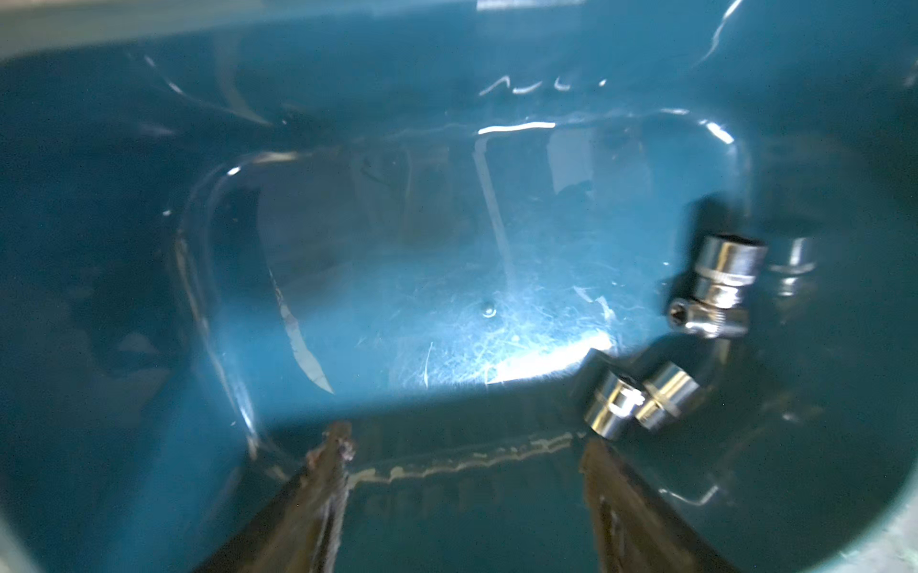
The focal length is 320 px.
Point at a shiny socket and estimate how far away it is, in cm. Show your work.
Position in the image: (617, 397)
Opposite edges: (594, 430), (628, 383)
Span in the image = √((628 − 594)² + (430 − 383)²) = 58 px
True span ≈ 2.6 cm
Distance = focal length × true span ÷ span in the image = 320 × 2.6 ÷ 58 = 14.3 cm
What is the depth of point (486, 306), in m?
0.134
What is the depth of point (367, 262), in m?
0.124
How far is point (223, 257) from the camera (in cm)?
11.9
